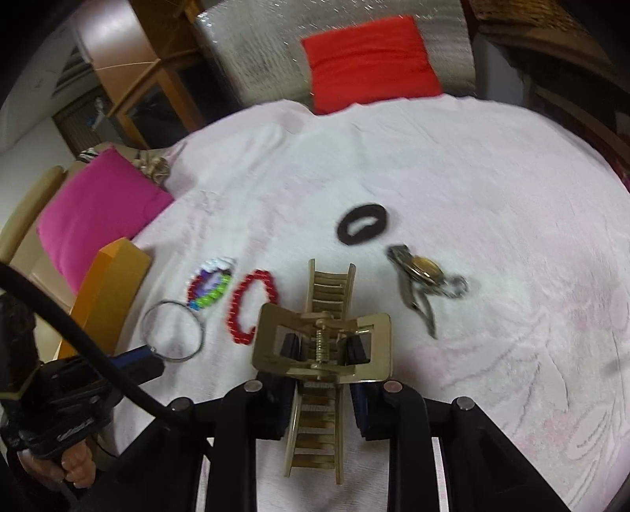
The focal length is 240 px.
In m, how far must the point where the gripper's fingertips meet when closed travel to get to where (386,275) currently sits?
0.08

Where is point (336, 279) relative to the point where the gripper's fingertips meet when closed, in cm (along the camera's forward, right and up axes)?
(1.0, 0.9, 3.5)

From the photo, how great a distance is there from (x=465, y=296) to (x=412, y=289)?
0.126 feet

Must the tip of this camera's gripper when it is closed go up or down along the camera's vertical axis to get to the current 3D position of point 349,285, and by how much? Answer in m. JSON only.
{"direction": "up", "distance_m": 0.032}

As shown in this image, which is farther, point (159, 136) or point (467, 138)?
point (159, 136)

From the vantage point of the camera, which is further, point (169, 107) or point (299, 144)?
point (169, 107)

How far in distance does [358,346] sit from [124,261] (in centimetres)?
35.8

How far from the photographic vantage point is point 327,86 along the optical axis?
1.869 feet

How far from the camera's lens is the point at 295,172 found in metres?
0.32

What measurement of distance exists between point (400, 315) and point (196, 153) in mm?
655

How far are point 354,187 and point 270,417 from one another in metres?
0.23

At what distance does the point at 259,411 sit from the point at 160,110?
3.720 feet

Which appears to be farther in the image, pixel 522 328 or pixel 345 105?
pixel 345 105

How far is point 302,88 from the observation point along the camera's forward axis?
0.76 metres

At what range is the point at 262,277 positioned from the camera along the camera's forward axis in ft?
0.69

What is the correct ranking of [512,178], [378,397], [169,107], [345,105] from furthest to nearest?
1. [169,107]
2. [345,105]
3. [512,178]
4. [378,397]

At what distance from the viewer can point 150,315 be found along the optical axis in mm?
247

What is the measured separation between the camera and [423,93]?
49.5 centimetres

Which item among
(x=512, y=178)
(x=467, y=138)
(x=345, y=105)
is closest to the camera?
(x=512, y=178)

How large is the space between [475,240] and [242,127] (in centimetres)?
58.2

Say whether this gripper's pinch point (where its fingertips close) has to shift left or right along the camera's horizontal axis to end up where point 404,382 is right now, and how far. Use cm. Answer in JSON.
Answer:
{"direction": "right", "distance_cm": 4.9}

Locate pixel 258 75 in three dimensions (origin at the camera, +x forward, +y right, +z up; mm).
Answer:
(718, -250, 831)

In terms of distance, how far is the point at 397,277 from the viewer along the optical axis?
16.9 cm

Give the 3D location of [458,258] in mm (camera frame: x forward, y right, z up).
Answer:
(161, 105, 14)

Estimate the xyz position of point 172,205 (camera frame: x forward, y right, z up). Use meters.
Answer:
(0.485, -0.351, 0.172)

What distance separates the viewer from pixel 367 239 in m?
0.19

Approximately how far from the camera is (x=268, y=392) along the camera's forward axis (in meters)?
0.08
